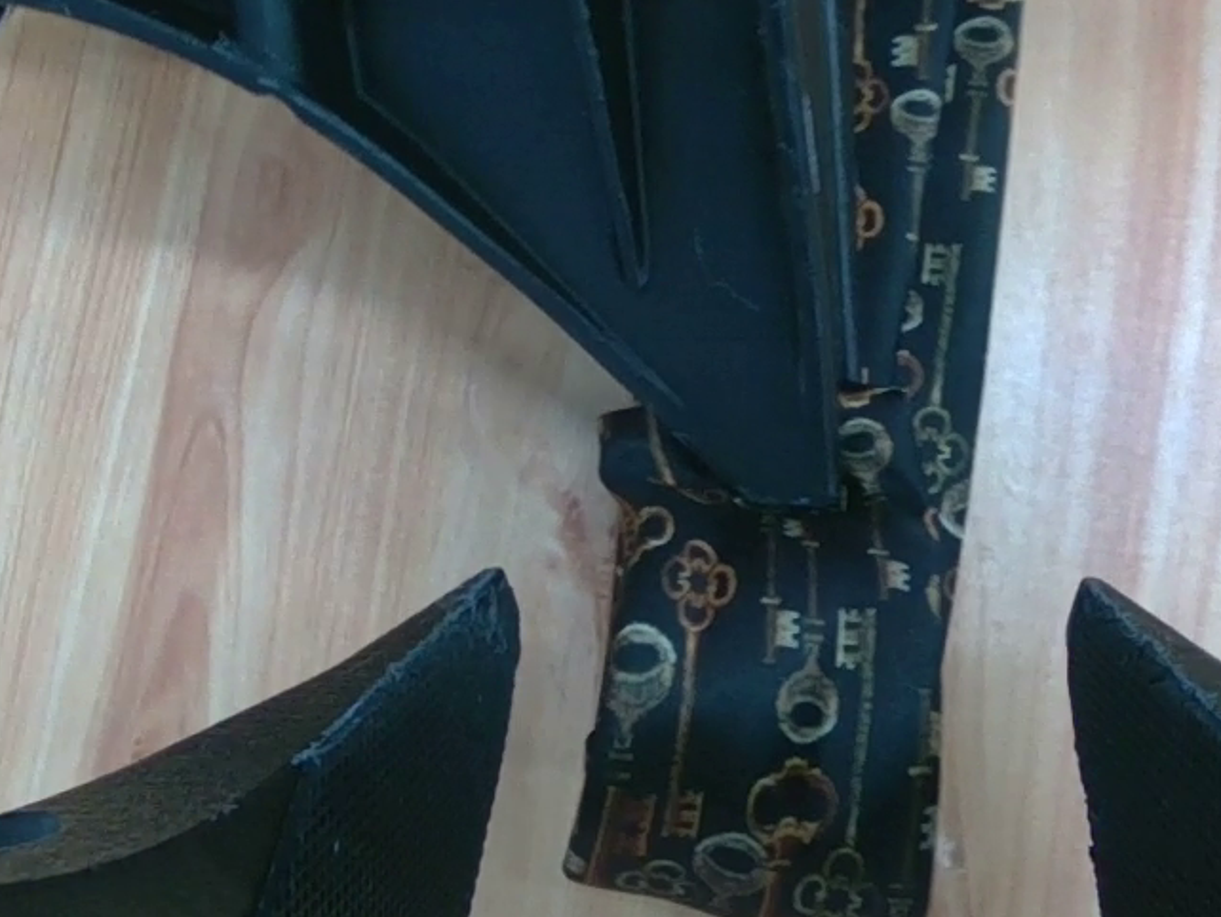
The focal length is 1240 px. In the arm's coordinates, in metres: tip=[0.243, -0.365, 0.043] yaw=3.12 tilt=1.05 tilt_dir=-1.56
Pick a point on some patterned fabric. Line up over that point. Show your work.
Patterned fabric: at (755, 817)
Where the gripper would land: (799, 626)
Gap right in the image ≈ -0.005 m
Gap up in the image ≈ -0.026 m
Image right, in the arm's axes = (cos(yaw), sin(yaw)) = (cos(3.12), sin(3.12)) = (-1.000, 0.022)
Image up, in the arm's axes = (-sin(yaw), cos(yaw)) = (-0.022, -1.000)
Move = gap right · image right + gap up · image up = -0.005 · (-1.000, 0.022) + (-0.026) · (-0.022, -1.000) = (0.006, 0.026) m
Target = tip + move = (0.243, -0.365) + (0.006, 0.026) = (0.249, -0.339) m
Distance to move = √(0.006² + 0.026²) = 0.027 m
Already lined up (within 0.02 m)? 0.027 ≥ 0.02, so no
